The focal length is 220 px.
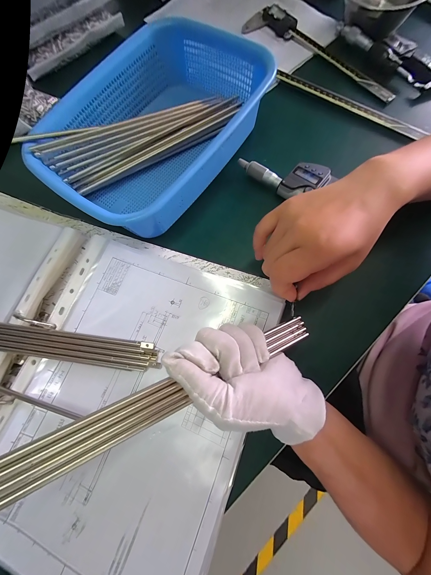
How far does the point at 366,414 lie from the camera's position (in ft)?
0.903

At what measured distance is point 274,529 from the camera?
0.760 m

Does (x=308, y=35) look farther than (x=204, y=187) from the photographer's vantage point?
Yes

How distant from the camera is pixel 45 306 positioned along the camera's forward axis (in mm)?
273

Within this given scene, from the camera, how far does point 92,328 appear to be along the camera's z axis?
23.5 cm

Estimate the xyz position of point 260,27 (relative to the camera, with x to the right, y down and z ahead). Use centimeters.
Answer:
(7.4, -43.2, 36.3)

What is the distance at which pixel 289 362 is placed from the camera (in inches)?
7.58

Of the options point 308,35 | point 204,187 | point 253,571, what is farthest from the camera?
point 253,571

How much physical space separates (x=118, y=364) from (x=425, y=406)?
29.3cm

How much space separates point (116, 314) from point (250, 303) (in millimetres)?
147

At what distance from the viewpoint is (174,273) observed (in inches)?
9.77

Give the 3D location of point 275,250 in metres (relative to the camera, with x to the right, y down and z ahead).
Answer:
(0.051, -0.032, 0.186)

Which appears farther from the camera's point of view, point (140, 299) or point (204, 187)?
point (204, 187)

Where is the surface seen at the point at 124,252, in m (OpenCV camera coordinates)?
(-0.108, -0.041, 0.257)

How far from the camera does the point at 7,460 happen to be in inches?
4.73

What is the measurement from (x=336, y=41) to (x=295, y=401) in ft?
1.716

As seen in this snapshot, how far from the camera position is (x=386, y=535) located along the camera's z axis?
0.603 feet

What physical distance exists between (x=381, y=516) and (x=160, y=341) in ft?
0.795

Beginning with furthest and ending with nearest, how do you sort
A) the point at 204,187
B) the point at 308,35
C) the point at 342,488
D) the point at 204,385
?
1. the point at 308,35
2. the point at 204,187
3. the point at 342,488
4. the point at 204,385

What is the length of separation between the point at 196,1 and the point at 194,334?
0.583 metres

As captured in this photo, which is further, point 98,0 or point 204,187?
point 98,0

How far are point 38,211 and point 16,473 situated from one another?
1.025 ft

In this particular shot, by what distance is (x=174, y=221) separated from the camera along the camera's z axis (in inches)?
11.18
